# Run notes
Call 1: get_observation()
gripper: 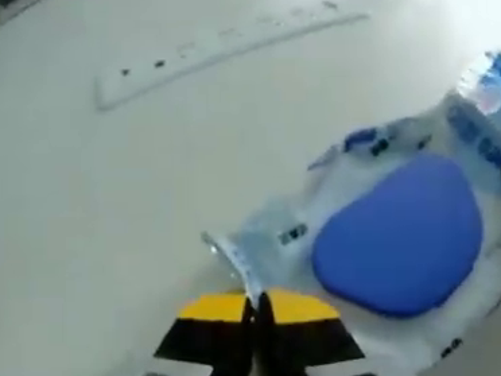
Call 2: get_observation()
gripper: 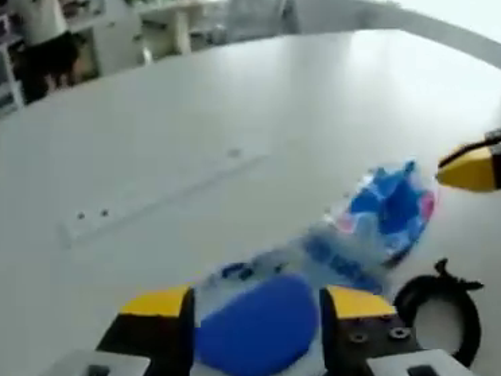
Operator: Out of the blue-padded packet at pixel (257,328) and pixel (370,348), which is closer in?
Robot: pixel (370,348)
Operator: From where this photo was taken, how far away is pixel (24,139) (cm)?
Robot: 47.1
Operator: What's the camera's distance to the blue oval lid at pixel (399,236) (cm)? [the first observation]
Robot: 12.6
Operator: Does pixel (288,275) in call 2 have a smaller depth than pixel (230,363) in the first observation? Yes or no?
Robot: No.
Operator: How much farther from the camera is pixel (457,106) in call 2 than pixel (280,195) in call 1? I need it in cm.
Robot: 41.2
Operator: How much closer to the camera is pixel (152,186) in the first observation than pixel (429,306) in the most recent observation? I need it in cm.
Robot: 5.3
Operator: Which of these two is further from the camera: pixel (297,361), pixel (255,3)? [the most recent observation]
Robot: pixel (255,3)
